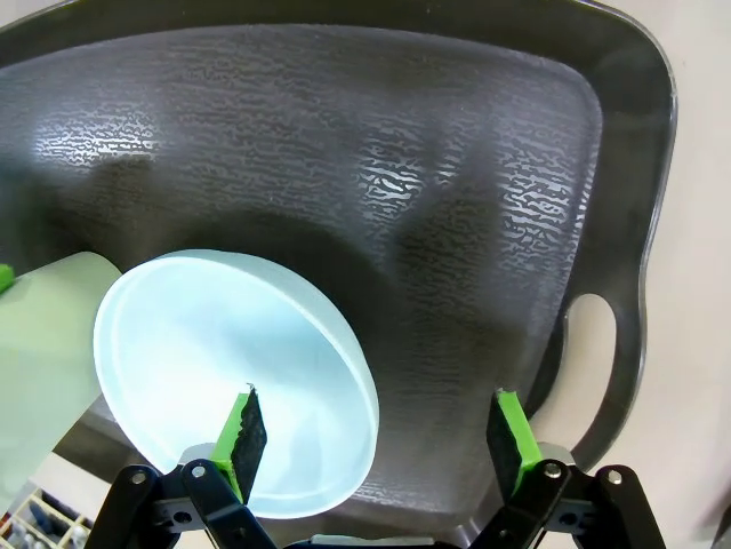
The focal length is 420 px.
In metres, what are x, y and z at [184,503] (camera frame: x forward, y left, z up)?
(0.084, 0.041, -0.051)

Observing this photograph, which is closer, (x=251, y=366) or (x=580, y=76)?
(x=580, y=76)

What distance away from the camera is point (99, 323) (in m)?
0.137

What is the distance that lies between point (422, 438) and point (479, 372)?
4.5 centimetres

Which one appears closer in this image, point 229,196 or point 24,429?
point 24,429

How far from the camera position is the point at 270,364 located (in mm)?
158

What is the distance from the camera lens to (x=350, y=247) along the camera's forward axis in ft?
0.528

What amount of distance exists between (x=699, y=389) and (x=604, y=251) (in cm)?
9.0

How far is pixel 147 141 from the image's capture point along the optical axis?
167 millimetres

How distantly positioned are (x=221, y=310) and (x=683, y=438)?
22.2 centimetres

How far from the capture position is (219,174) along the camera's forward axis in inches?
6.48

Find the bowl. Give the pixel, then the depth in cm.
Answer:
(218,366), 16.1 cm

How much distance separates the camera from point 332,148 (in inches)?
5.84

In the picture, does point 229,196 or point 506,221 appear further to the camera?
point 229,196

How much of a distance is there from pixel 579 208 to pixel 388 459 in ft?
0.472

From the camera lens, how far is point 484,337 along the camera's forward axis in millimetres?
160

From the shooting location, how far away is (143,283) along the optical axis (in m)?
0.136

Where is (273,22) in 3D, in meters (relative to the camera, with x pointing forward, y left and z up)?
(0.132, 0.031, 0.099)
